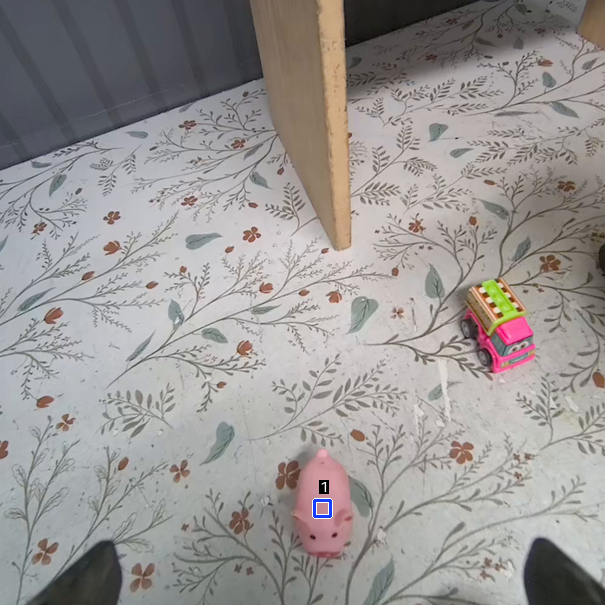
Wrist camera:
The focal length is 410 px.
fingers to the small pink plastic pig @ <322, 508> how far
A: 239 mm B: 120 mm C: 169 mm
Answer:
B
